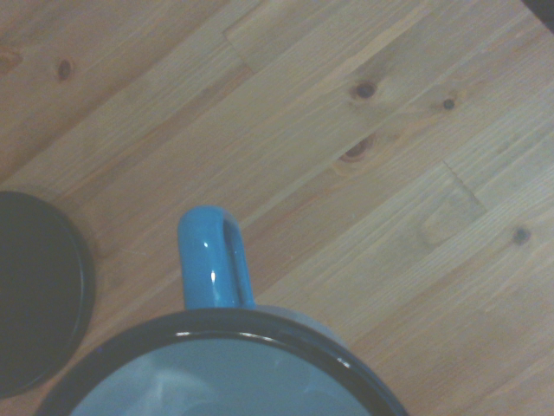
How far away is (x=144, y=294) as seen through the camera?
0.395m

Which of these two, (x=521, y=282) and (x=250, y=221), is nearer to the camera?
(x=521, y=282)

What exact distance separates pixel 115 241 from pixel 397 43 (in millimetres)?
261

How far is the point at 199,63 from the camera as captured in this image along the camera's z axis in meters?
0.420

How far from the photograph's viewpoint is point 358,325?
0.364 metres

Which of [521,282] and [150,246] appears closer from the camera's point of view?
[521,282]

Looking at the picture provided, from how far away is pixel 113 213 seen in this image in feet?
1.346

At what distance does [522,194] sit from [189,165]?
24.1 cm

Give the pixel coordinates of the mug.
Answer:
(215, 347)

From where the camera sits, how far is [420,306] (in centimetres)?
36.0

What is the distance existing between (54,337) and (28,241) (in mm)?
76

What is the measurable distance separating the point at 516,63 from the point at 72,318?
0.370 meters

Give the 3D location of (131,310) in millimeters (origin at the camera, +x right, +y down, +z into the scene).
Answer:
(-107, 72, 394)

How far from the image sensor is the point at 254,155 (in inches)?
15.69

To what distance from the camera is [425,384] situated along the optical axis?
35.0cm

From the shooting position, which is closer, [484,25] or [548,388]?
[548,388]

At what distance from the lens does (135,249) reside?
1.319ft

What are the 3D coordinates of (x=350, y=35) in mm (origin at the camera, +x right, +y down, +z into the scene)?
(58, -136, 402)
